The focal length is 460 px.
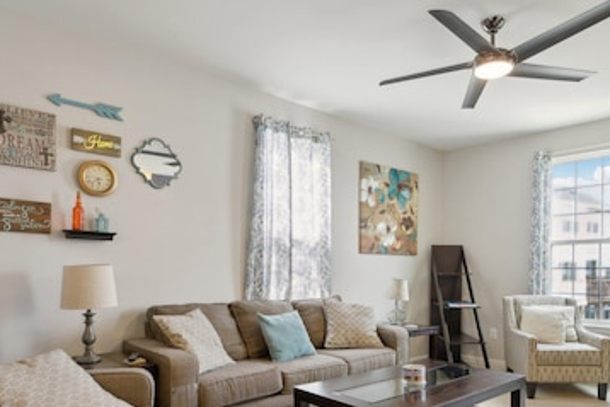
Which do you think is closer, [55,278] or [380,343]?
[55,278]

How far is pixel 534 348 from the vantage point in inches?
149

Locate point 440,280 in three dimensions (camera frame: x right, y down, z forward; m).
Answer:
(1.67, 0.95, 5.47)

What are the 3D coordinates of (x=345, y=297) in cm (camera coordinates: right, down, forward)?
(43, 99, 472)

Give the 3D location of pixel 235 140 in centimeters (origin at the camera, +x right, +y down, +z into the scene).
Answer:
(-56, -51, 404)

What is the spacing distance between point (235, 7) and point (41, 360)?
2.15 m

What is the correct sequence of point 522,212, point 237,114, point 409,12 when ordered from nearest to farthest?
1. point 409,12
2. point 237,114
3. point 522,212

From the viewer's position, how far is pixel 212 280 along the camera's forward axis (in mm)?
3775

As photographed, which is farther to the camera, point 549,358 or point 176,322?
point 549,358

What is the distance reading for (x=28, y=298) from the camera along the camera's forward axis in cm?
294

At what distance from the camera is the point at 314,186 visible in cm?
444

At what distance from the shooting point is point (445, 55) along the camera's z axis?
333cm

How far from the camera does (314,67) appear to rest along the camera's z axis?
3636 mm

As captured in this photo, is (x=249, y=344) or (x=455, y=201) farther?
(x=455, y=201)

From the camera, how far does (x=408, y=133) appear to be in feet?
17.3

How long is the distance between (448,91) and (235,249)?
2243 millimetres

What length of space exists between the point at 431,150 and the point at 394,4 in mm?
3316

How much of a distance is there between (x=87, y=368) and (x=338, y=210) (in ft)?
9.07

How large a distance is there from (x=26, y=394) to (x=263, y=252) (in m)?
2.33

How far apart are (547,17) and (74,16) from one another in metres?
2.87

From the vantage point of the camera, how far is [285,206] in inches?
165

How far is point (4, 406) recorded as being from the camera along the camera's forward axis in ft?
5.68

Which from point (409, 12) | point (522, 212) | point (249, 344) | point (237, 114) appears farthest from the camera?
point (522, 212)
